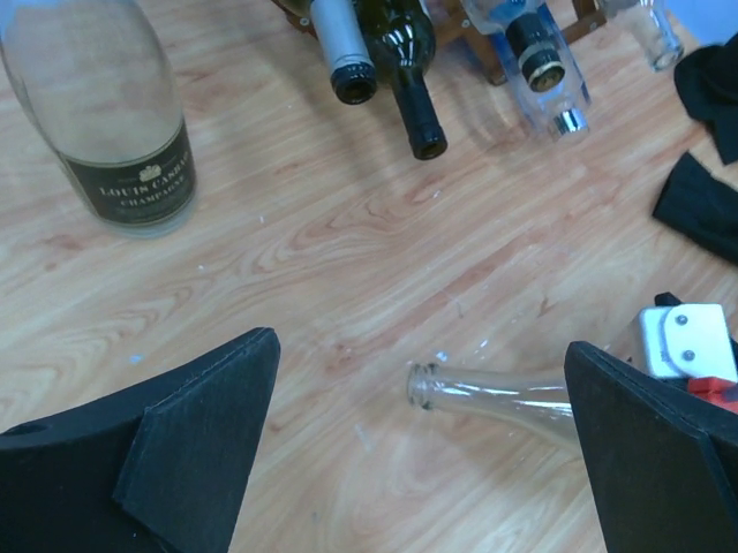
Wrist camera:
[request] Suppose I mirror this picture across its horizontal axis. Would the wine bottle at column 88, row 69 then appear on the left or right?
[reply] left
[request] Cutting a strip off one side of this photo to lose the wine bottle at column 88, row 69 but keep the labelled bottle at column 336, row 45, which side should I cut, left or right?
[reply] left
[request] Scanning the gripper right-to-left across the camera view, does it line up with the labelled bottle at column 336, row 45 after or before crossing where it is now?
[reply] after
